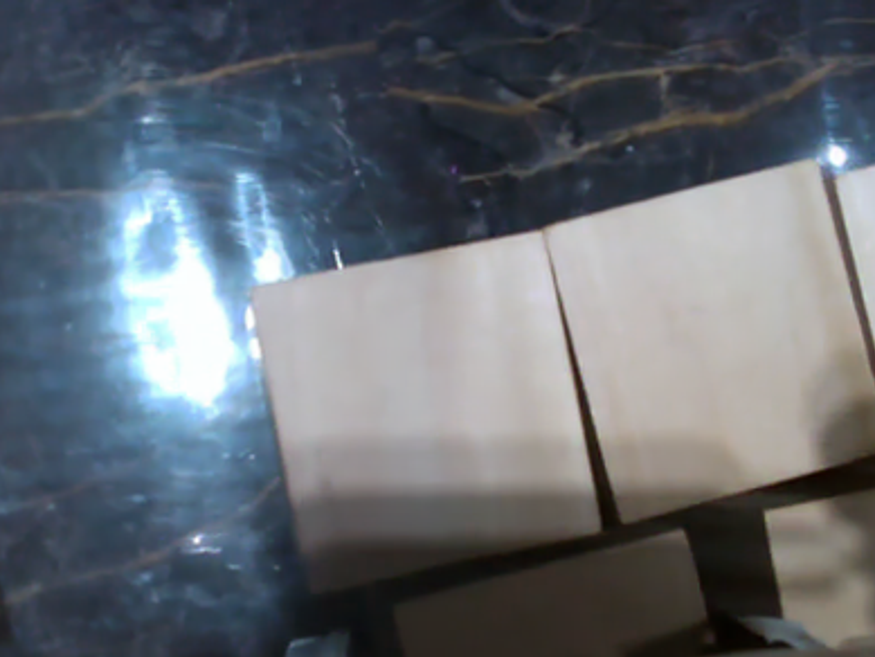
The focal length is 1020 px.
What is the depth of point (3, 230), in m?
0.244
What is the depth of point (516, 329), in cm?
19.6
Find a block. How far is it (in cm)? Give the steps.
Location: (412, 345)
Endpoints: (393, 261), (456, 558)
Apparent size = sqrt((456 - 393)^2 + (558 - 261)^2) = 304 px
True size ≈ 5.8 cm
Depth = focal length * true size / apparent size = 1020 * 5.8 / 304 = 19.5 cm
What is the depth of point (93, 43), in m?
0.246
